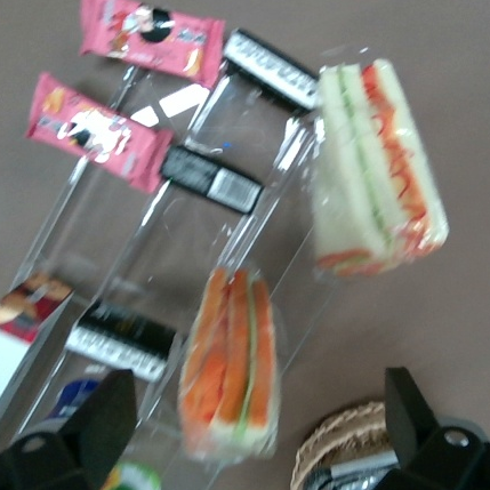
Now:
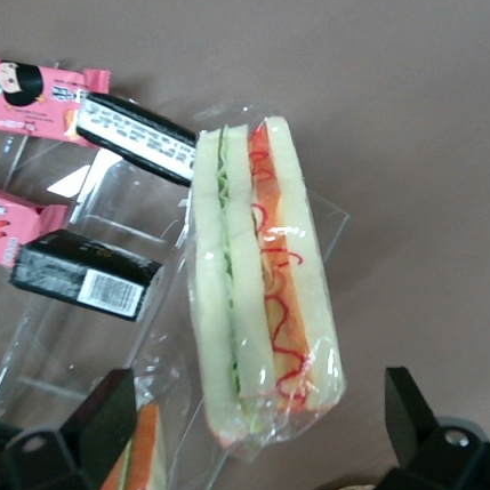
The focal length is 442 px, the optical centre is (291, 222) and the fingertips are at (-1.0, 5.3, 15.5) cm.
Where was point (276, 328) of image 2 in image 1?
[402, 192]
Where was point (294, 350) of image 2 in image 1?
[416, 206]
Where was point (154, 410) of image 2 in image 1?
[264, 286]
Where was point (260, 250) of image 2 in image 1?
[383, 146]
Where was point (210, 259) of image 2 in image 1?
[347, 148]
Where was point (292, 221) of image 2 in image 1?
[405, 128]
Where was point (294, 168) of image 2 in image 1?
[401, 94]
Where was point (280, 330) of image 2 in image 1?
[404, 194]
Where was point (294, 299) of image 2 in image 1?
[412, 176]
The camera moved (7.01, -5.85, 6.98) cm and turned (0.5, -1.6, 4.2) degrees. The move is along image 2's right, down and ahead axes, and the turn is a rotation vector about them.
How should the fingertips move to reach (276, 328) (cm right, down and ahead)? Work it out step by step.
Same point in image 1: (402, 192)
Lens distortion: small
Corrected for the turn = (402, 192) rotated by (-0.5, 1.6, -4.2) degrees = (413, 187)
Parallax in y = 187 − 328 = -141 px
Pixels from centre = 187 − 222 = -35 px
Depth = (focal length × move down − pixels from centre × move ahead) / parallax = (442 × (-5.85) − (-35) × 6.98) / (-141) = (-2585.7 − (-244.3)) / (-141) = -2341.4 / (-141) = 16.6 cm
Right of the camera = (x − centre x) × depth / focal length = (276 − 291) × 16.6 / 442 = -0.6 cm
Down from the camera = (y − centre y) × depth / focal length = (328 − 222) × 16.6 / 442 = 4.0 cm
Offset = (right, down, depth) − fingertips = (-0.6, 4.0, 16.6) − (-1.0, 5.3, 15.5) = (0.4, -1.3, 1.1) cm
Between the fingers? maybe
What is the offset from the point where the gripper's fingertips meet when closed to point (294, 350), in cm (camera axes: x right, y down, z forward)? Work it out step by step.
Same point in image 1: (416, 206)
Lens distortion: small
Corrected for the turn = (416, 206) rotated by (-0.5, 1.6, -4.2) degrees = (428, 200)
Parallax in y = 200 − 350 = -150 px
Pixels from centre = 200 − 222 = -22 px
Depth = (focal length × move down − pixels from centre × move ahead) / parallax = (442 × (-5.85) − (-22) × 6.98) / (-150) = (-2585.7 − (-153.56)) / (-150) = -2432.14 / (-150) = 16.2 cm
Right of the camera = (x − centre x) × depth / focal length = (294 − 291) × 16.2 / 442 = 0.1 cm
Down from the camera = (y − centre y) × depth / focal length = (350 − 222) × 16.2 / 442 = 4.7 cm
Offset = (right, down, depth) − fingertips = (0.1, 4.7, 16.2) − (-1.0, 5.3, 15.5) = (1.1, -0.6, 0.7) cm
Between the fingers? maybe
